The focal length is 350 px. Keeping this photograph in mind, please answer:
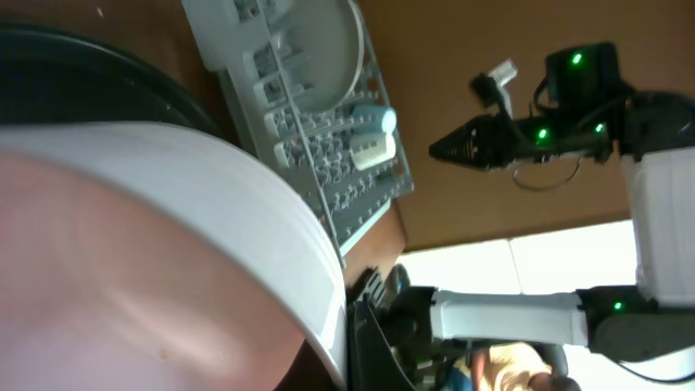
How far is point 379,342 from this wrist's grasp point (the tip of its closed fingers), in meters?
0.026

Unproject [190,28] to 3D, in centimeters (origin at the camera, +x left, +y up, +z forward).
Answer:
(20.1, 21.4, 44.6)

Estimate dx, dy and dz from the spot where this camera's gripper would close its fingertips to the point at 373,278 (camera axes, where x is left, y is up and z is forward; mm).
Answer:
(-53, -139, 646)

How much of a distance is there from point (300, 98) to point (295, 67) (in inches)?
1.66

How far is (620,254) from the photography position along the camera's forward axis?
101.1cm

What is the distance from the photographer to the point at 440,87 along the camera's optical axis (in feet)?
3.010

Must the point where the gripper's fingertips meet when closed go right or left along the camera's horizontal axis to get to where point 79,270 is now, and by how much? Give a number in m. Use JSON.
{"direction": "left", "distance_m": 0.089}

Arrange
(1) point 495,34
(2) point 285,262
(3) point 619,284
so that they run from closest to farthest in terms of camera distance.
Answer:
(2) point 285,262
(3) point 619,284
(1) point 495,34

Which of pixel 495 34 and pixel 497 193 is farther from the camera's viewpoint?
pixel 497 193

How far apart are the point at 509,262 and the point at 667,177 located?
796 millimetres

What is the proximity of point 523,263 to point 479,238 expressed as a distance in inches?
8.03

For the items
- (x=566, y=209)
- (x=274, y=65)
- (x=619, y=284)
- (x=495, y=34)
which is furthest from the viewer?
(x=566, y=209)

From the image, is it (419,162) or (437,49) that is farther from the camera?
(419,162)

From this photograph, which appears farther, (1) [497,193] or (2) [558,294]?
(1) [497,193]

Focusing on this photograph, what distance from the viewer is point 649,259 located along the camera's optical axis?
0.406 metres

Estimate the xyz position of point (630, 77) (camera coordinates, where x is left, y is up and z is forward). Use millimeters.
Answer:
(-624, 262, 771)

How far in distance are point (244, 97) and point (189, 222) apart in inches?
16.50

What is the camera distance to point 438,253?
3.922 ft

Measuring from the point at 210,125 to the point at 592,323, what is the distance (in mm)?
522

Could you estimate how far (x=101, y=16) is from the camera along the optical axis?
0.339 m

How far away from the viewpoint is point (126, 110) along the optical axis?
336 millimetres

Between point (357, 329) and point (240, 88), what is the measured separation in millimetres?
428

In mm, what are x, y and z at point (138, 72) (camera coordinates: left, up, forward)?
(209, 123, 348)

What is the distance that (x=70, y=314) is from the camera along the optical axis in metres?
0.118

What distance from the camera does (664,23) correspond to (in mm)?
718

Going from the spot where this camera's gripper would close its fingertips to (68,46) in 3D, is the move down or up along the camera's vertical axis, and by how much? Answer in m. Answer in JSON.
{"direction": "up", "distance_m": 0.158}

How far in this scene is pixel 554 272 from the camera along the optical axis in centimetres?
109.1
